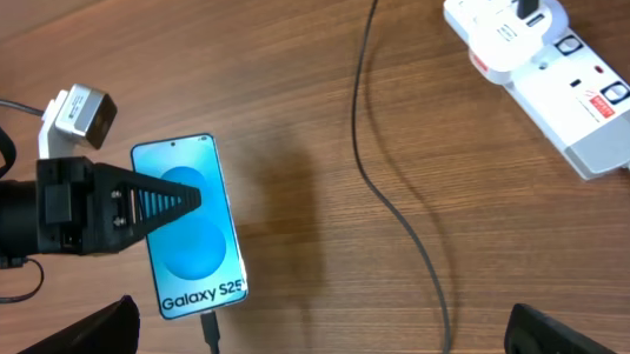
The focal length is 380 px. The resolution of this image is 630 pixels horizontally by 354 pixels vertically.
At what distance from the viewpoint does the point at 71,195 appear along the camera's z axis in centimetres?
26.0

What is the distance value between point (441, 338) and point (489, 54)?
0.239 metres

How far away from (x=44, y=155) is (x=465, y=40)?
1.213ft

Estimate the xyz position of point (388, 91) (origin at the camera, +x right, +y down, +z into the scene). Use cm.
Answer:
(7.4, -8.7, 38.7)

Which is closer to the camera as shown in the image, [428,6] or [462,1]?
[462,1]

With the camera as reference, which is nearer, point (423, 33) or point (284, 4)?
point (423, 33)

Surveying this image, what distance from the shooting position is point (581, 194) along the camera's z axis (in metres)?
0.305

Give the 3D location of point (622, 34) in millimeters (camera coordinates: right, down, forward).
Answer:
(262, -122, 319)

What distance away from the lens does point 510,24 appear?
0.297m

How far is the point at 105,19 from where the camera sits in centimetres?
58.1

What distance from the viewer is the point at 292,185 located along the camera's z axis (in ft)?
1.327

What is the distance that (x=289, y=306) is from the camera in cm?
37.7

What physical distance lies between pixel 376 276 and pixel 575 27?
0.287m

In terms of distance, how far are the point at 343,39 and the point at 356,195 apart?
6.90 inches

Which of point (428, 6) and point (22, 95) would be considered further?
point (22, 95)

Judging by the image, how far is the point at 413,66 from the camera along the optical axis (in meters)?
0.383

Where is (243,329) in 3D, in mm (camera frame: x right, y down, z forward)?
(-73, 157, 390)

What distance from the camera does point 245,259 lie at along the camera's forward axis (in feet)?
1.333

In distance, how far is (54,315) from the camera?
0.491m

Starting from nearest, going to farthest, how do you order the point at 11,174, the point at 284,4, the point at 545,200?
the point at 545,200, the point at 284,4, the point at 11,174

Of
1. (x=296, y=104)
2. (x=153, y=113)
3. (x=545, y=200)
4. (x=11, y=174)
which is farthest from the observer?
(x=11, y=174)

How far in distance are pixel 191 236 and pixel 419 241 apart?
0.198 metres

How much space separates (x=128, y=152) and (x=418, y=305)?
40.4 cm
